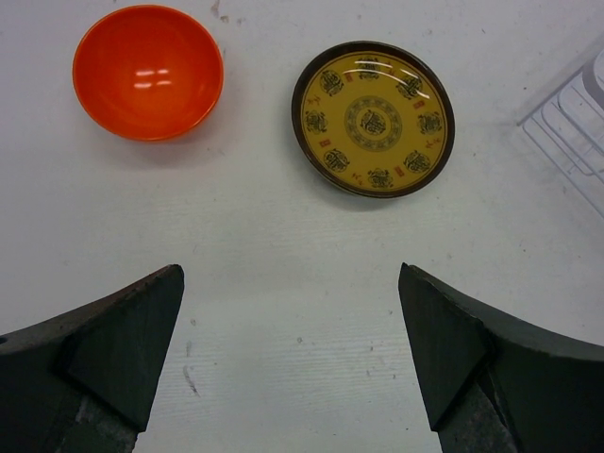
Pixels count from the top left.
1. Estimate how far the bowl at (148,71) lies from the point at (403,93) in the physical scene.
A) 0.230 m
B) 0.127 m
A
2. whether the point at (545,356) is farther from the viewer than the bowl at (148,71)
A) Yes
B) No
B
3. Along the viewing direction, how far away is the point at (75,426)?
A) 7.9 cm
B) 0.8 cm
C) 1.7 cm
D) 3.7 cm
A
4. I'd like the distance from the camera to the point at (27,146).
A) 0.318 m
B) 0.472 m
A
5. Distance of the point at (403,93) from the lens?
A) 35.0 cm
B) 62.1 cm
A
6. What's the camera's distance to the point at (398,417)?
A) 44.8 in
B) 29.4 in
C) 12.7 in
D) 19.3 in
C
